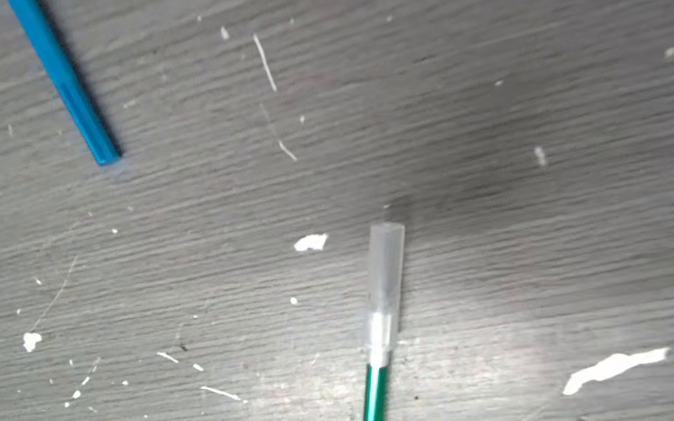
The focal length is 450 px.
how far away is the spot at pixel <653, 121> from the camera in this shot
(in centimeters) 12.5
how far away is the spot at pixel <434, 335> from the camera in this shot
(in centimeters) 15.4
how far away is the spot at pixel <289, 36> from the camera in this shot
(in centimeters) 15.7
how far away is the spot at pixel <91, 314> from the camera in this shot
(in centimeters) 20.0
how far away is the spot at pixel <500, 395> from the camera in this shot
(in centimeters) 14.9
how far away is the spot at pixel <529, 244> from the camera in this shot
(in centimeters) 14.0
